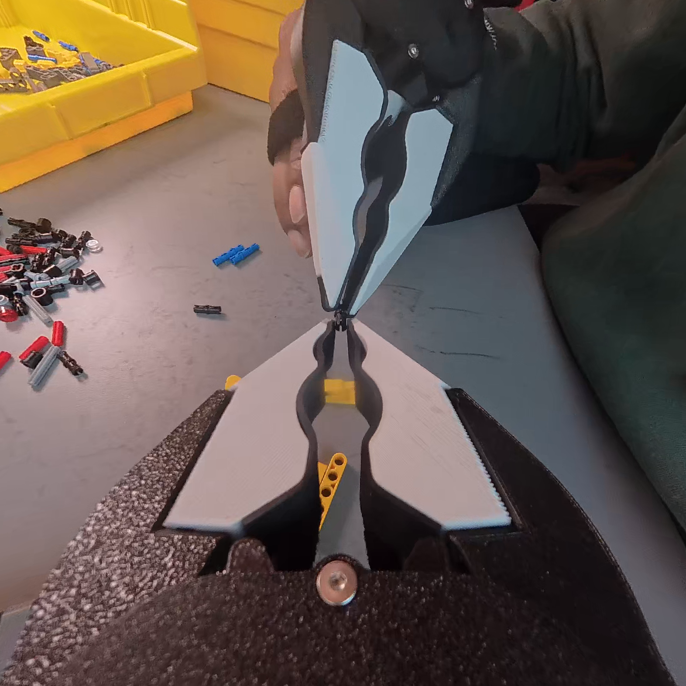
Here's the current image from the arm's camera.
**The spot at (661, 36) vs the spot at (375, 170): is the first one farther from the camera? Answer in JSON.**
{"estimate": true}

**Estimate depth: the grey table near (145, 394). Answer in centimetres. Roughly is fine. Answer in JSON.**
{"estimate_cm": 19}

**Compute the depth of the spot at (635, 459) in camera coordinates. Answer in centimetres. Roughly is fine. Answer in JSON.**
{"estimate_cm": 19}

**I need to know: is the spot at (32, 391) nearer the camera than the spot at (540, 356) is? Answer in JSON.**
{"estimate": true}

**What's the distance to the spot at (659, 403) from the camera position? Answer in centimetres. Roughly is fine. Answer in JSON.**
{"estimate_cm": 17}

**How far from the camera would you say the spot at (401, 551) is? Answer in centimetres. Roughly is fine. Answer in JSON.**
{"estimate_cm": 7}

